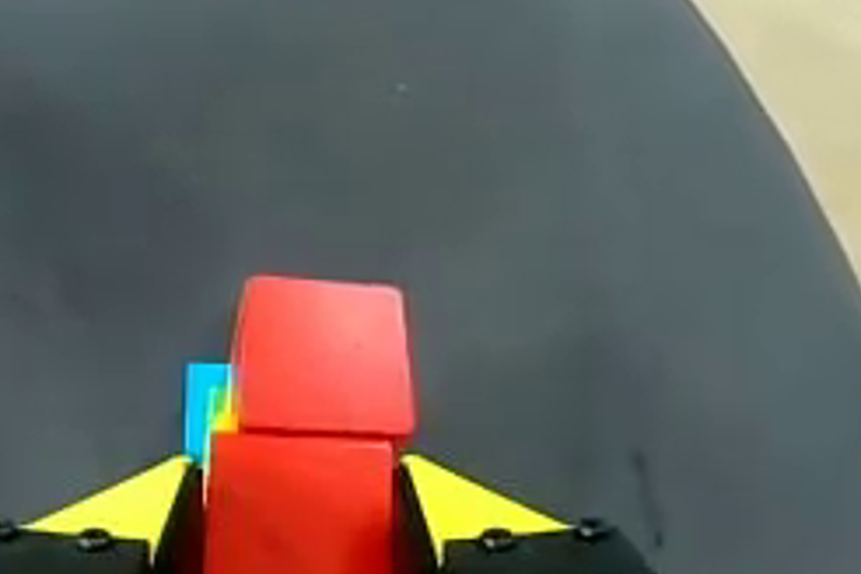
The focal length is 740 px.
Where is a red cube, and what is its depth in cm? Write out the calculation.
Position in the image: (320, 348)
Endpoints: (234, 352), (409, 365)
Apparent size = √((409 - 234)² + (365 - 352)²) = 175 px
Physical size ≈ 2.8 cm
Depth = focal length × physical size / apparent size = 740 × 2.8 / 175 = 11.8 cm
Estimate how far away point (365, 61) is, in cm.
36.0
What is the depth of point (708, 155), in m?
0.355
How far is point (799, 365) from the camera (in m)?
0.276
